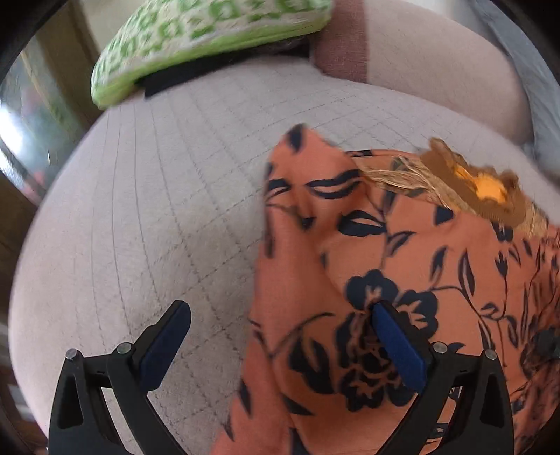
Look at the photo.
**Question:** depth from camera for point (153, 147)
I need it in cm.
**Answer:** It's 27.5 cm away.

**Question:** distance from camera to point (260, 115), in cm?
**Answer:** Close to 27.9 cm.

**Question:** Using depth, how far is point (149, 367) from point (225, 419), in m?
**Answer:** About 0.098 m, straight-line.

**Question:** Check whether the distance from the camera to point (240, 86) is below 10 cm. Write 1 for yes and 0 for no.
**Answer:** 0

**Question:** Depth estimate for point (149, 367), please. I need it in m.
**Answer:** It's about 0.060 m away.

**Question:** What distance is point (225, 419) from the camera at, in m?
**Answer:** Close to 0.112 m.

